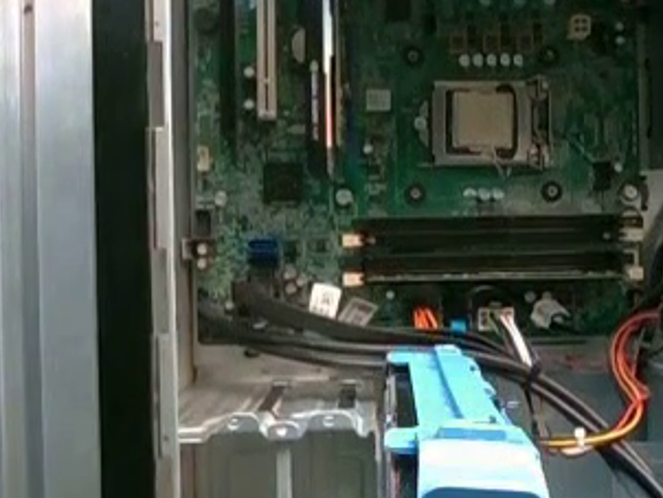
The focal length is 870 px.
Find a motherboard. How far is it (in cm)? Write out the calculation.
Location: (420, 130)
Opposite edges: (196, 108), (642, 108)
Size in pixels = 642 − 196 = 446 px
True size ≈ 24.3 cm
Distance = focal length × true size / size in pixels = 870 × 24.3 / 446 = 47.4 cm
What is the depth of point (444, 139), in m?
0.468
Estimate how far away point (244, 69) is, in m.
0.460
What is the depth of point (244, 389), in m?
0.437
